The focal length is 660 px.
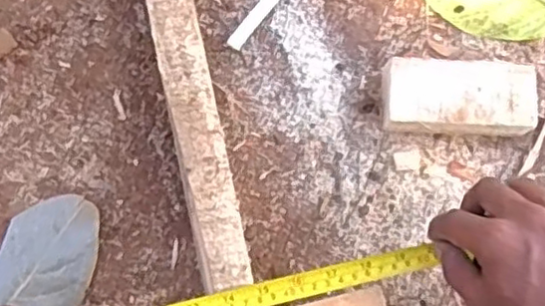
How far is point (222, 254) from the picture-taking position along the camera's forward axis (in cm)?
48.4

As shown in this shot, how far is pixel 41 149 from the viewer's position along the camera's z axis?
1.841ft

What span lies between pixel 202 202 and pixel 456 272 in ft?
0.611

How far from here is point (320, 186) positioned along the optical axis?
558 mm

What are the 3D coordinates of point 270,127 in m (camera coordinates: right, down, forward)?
(-0.002, -0.023, 0.571)

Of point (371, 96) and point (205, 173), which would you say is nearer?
point (205, 173)

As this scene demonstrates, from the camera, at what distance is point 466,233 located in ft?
1.386

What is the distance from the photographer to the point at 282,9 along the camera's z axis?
595 mm

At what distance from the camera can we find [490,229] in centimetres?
40.5

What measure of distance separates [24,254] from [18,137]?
101 mm

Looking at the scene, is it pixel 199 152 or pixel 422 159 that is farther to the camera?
pixel 422 159

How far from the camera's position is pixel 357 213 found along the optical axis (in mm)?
551

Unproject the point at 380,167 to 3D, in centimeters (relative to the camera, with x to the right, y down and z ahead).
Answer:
(9.1, 1.2, 56.0)

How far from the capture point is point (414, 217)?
0.550 meters

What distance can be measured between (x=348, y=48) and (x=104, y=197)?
24.9 cm

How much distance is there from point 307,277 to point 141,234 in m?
0.149

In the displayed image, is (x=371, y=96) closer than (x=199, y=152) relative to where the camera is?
No

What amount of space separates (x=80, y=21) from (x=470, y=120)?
354mm

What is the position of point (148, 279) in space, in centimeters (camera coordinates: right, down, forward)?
(-9.9, 10.0, 53.6)

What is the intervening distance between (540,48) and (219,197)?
328 mm

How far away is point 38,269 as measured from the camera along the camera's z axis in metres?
0.533
